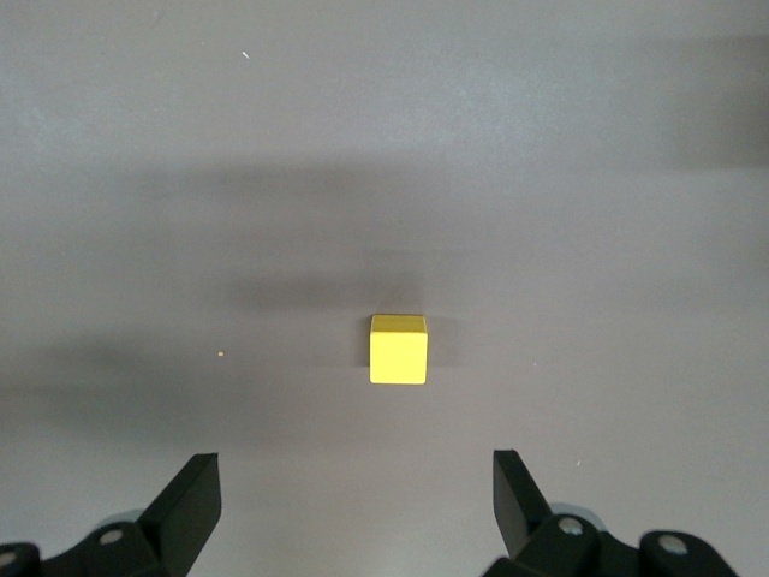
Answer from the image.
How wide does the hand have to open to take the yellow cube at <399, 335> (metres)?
0.049 m.
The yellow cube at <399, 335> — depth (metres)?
0.404 m.
